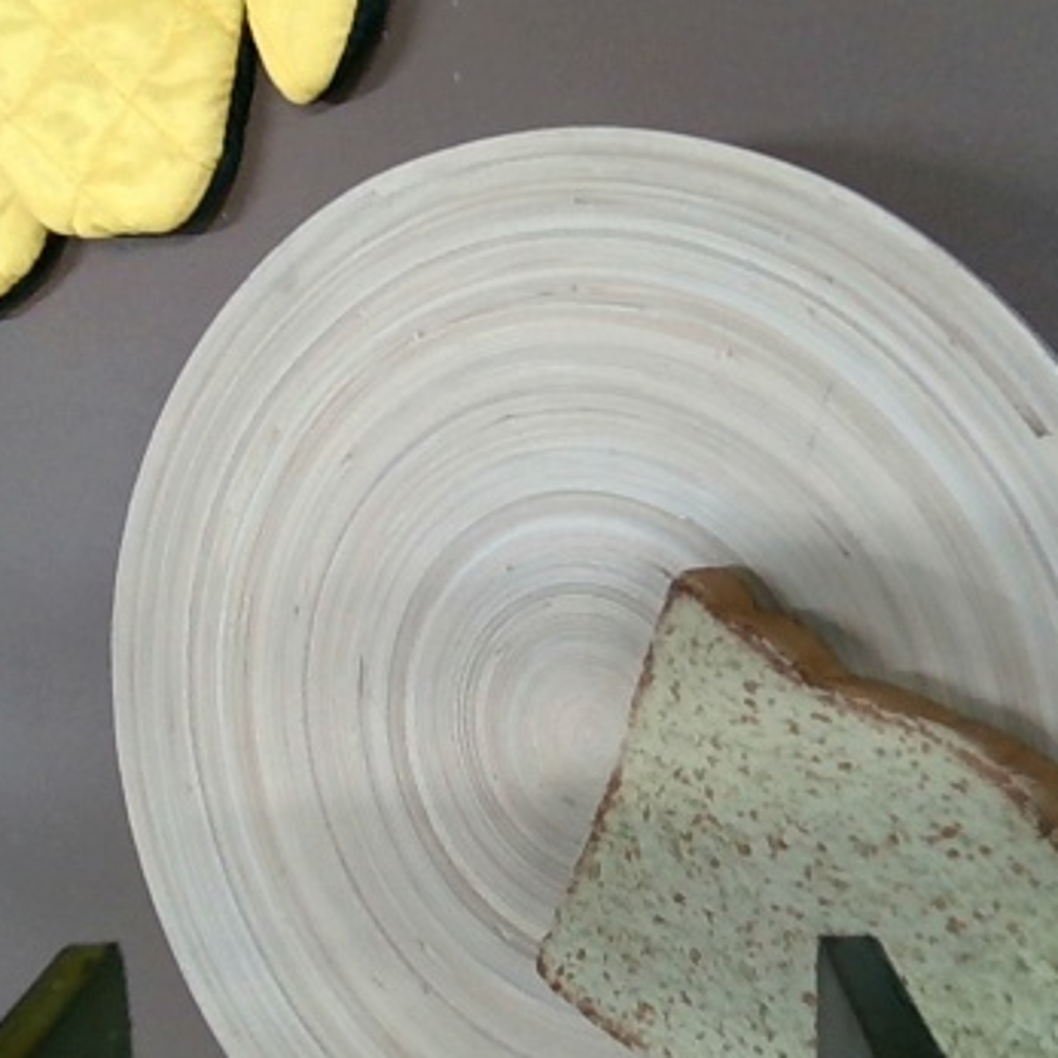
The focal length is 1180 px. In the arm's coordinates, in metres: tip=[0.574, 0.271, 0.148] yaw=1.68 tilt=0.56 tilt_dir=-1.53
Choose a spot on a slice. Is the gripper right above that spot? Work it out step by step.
Slice: pixel (791, 803)
Where the gripper would land: (776, 758)
Gap right in the image ≈ 0.004 m
Gap up in the image ≈ -0.009 m
Image right, in the arm's axes = (cos(yaw), sin(yaw)) = (cos(1.68), sin(1.68)) = (-0.109, 0.994)
Image up, in the arm's axes = (-sin(yaw), cos(yaw)) = (-0.994, -0.109)
Move = gap right × image right + gap up × image up = 0.004 × (-0.109, 0.994) + (-0.009) × (-0.994, -0.109) = (0.009, 0.005) m
Target = tip + move = (0.574, 0.271) + (0.009, 0.005) = (0.583, 0.276) m
Distance to move = √(0.009² + 0.005²) = 0.010 m
Lined up (within 0.02 m)? 0.010 < 0.02, so yes
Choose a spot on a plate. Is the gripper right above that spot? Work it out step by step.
Plate: pixel (553, 373)
Where the gripper would land: (776, 758)
Gap right in the image ≈ -0.061 m
Gap up in the image ≈ 0.088 m
Image right, in the arm's axes = (cos(yaw), sin(yaw)) = (cos(1.68), sin(1.68)) = (-0.109, 0.994)
Image up, in the arm's axes = (-sin(yaw), cos(yaw)) = (-0.994, -0.109)
Move = gap right × image right + gap up × image up = -0.061 × (-0.109, 0.994) + 0.088 × (-0.994, -0.109) = (-0.081, -0.070) m
Target = tip + move = (0.574, 0.271) + (-0.081, -0.070) = (0.493, 0.201) m
Distance to move = √((-0.081)² + (-0.070)²) = 0.107 m
Lined up (within 0.02 m)? 0.107 ≥ 0.02, so no
